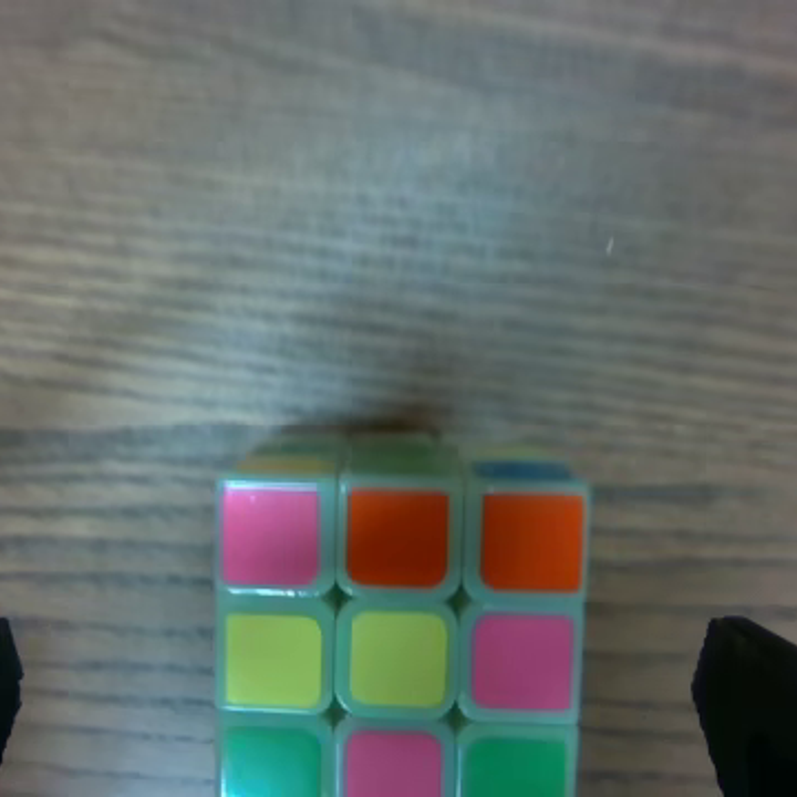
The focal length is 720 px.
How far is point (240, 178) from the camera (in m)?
0.160
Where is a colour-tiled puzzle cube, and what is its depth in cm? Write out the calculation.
Location: (404, 543)
Opposite edges: (218, 615), (583, 615)
Size in the image = 583 - 218 = 365 px
Real size ≈ 5.5 cm
Depth = focal length · real size / size in the image = 720 · 5.5 / 365 = 10.8 cm
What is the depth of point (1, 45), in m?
0.161
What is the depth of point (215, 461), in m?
0.164
